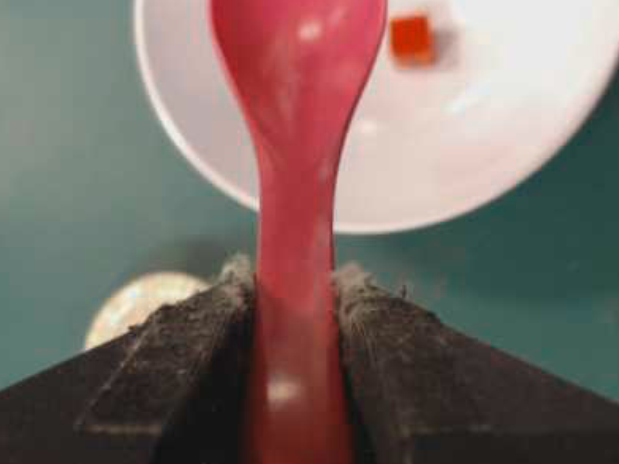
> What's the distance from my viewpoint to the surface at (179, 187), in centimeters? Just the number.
39.7
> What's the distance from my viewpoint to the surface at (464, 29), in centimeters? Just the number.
37.5
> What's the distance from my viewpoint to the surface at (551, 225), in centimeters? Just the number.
36.3
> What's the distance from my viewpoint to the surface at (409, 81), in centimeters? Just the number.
37.7
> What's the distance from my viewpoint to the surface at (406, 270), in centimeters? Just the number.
37.1
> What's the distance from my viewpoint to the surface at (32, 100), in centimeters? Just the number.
42.0
